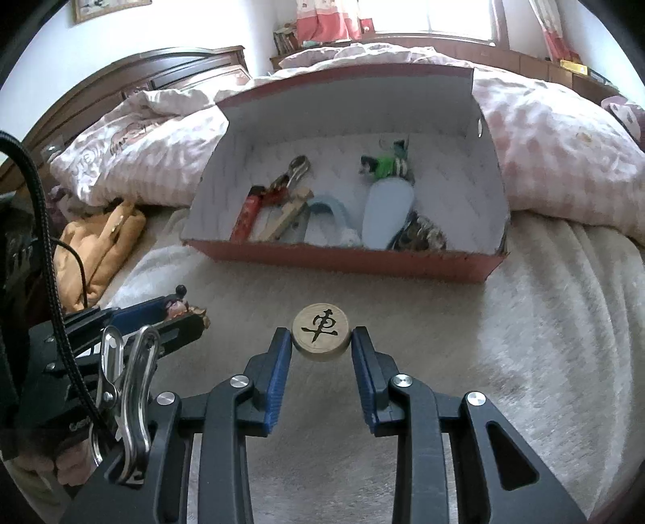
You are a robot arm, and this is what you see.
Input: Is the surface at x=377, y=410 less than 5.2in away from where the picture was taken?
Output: Yes
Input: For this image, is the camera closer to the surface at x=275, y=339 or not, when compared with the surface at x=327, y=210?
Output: Yes
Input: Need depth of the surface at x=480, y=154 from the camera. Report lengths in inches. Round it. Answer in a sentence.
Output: The surface at x=480, y=154 appears at a camera distance of 7in.
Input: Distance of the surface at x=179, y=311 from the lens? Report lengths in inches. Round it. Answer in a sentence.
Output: From the viewpoint of this photo, the surface at x=179, y=311 is 6in away.
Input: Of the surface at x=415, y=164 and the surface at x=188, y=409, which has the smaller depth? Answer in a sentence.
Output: Of the two, the surface at x=415, y=164 and the surface at x=188, y=409, the one nearest the camera is the surface at x=188, y=409.
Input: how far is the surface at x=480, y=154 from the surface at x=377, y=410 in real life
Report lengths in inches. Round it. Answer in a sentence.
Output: The real-world distance between the surface at x=377, y=410 and the surface at x=480, y=154 is approximately 9in.
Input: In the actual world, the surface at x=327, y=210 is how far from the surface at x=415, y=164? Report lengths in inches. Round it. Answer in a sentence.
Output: A straight line from the surface at x=327, y=210 to the surface at x=415, y=164 would be 4in long.
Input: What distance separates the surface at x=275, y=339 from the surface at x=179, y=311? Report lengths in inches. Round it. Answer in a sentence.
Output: The distance of the surface at x=275, y=339 from the surface at x=179, y=311 is about 4in.
